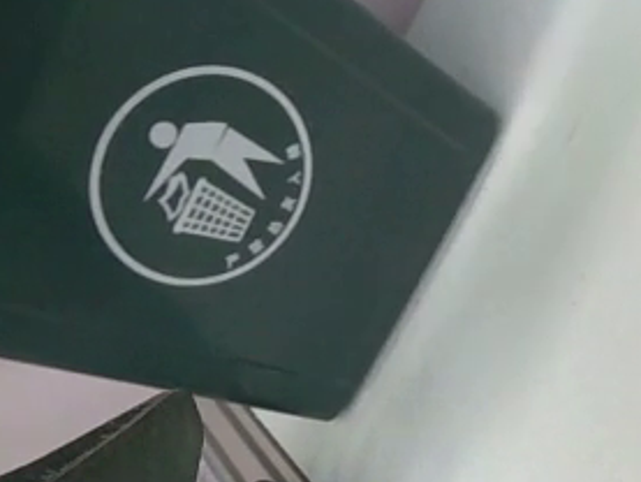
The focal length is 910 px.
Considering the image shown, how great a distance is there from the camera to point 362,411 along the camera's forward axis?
0.657 metres

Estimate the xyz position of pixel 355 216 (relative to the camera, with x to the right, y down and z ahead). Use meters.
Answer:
(0.024, -0.015, 0.596)

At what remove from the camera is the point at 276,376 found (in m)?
0.616

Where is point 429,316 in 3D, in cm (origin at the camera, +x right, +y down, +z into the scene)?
(7.7, 5.3, 63.5)

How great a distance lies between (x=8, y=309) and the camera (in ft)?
1.677

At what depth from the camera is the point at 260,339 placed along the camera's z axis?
1.956 ft

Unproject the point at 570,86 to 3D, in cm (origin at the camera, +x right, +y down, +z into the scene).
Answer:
(17.0, -10.5, 60.6)

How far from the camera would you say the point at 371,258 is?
61.5 centimetres

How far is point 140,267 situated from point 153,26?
0.438ft

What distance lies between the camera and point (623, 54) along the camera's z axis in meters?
0.576

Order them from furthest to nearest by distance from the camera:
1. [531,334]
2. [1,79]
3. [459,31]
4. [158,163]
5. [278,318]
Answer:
[459,31] → [278,318] → [531,334] → [158,163] → [1,79]

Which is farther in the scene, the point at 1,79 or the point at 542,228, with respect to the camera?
the point at 542,228

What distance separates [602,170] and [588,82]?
7.2 cm

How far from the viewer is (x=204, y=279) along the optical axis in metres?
0.559

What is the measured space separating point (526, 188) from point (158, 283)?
0.806ft

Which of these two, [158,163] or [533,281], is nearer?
[158,163]

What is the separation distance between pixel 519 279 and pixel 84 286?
26.3 cm

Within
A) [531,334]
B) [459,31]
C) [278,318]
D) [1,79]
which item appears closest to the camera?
[1,79]

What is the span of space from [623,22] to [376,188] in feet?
0.650

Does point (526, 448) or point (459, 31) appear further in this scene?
point (459, 31)

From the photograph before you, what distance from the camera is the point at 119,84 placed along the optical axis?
49.5cm

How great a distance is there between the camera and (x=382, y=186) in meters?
0.599

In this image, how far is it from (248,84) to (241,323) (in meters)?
0.150
